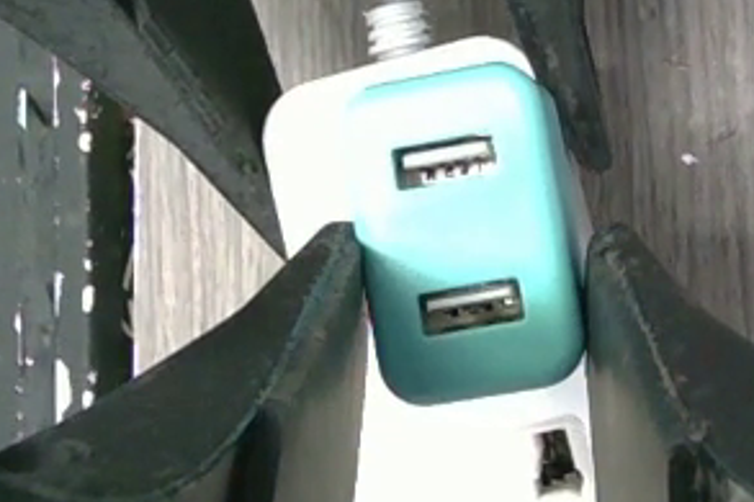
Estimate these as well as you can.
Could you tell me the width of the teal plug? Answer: 2.5 centimetres.
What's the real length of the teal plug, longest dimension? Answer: 3.9 centimetres.
